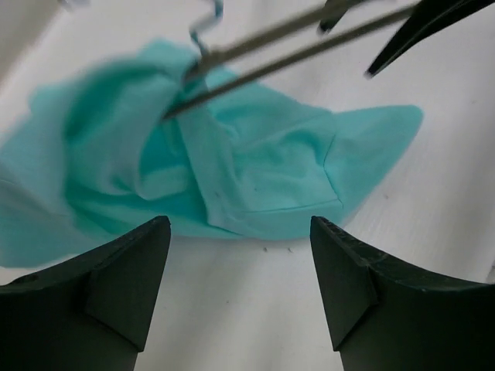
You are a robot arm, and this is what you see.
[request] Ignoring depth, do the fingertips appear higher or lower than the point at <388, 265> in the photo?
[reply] Higher.
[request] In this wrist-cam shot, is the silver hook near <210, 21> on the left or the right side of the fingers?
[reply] Left.
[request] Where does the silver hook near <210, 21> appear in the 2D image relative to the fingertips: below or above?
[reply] Above.
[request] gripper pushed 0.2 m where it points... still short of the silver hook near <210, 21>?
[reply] Yes.
